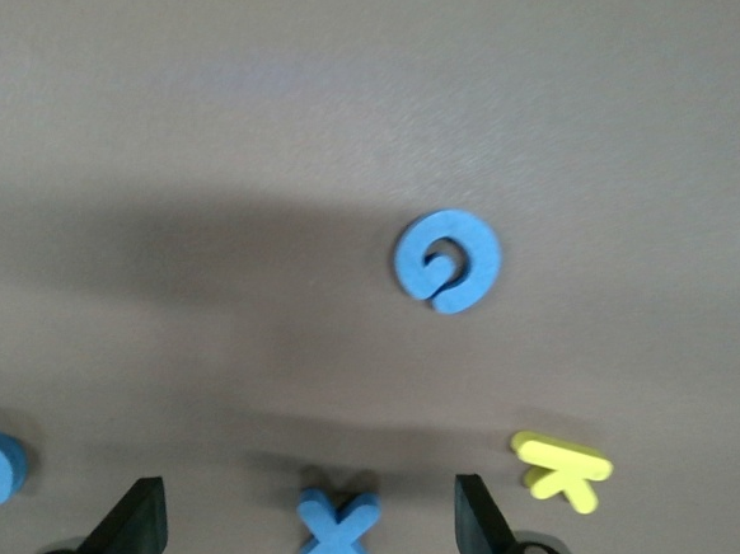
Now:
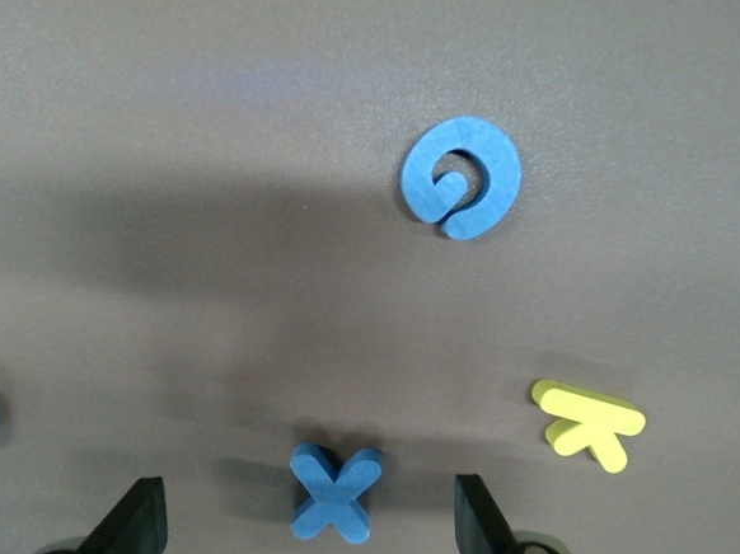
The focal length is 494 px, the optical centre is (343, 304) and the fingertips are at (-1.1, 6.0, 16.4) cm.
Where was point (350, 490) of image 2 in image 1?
[351, 531]
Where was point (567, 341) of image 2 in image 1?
[542, 397]
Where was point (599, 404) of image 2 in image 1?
[571, 453]
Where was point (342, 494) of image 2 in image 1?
[344, 536]
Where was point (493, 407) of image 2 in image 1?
[478, 455]
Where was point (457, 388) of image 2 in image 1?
[445, 437]
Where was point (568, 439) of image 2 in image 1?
[545, 484]
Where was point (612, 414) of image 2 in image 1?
[582, 462]
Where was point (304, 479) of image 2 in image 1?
[309, 522]
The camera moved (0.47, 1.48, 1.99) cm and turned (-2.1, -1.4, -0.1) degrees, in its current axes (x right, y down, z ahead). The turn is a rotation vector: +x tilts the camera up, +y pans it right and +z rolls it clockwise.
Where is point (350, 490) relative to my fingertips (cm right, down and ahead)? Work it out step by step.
Same point in image 1: (351, 531)
Lens distortion: small
Without the rotation = (351, 531) rotated by (2.1, 1.4, 0.1) degrees = (362, 510)
Parallax in y = 510 − 490 = 20 px
Pixels from centre = 510 − 304 = 206 px
Depth = (focal length × move down − pixels from centre × move ahead) ÷ parallax = (494 × 1.48 − 206 × 1.99) ÷ 20 = (731.12 − 409.94) ÷ 20 = 321.18 ÷ 20 = 16.1 cm
Right of the camera = (x − centre x) × depth ÷ focal length = (350 − 343) × 16.1 ÷ 494 = 0.2 cm
Down from the camera = (y − centre y) × depth ÷ focal length = (490 − 304) × 16.1 ÷ 494 = 6.1 cm
From the fingertips = (right, down, depth) − fingertips = (0.2, 6.1, 16.1) − (-1.1, 6.0, 16.4) = (1.3, 0.1, -0.3) cm
If I closed now, would that point be between the fingertips? yes
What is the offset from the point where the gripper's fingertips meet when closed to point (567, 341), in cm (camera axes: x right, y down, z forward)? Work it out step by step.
Same point in image 1: (542, 397)
Lens distortion: small
Without the rotation = (542, 397) rotated by (2.1, 1.4, 0.1) degrees = (555, 380)
Parallax in y = 380 − 341 = 39 px
Pixels from centre = 380 − 304 = 76 px
Depth = (focal length × move down − pixels from centre × move ahead) ÷ parallax = (494 × 1.48 − 76 × 1.99) ÷ 39 = (731.12 − 151.24) ÷ 39 = 579.88 ÷ 39 = 14.9 cm
Right of the camera = (x − centre x) × depth ÷ focal length = (567 − 343) × 14.9 ÷ 494 = 6.8 cm
Down from the camera = (y − centre y) × depth ÷ focal length = (341 − 304) × 14.9 ÷ 494 = 1.1 cm
From the fingertips = (right, down, depth) − fingertips = (6.8, 1.1, 14.9) − (-1.1, 6.0, 16.4) = (7.9, -4.9, -1.5) cm
If I closed now, would that point be between the fingertips? no
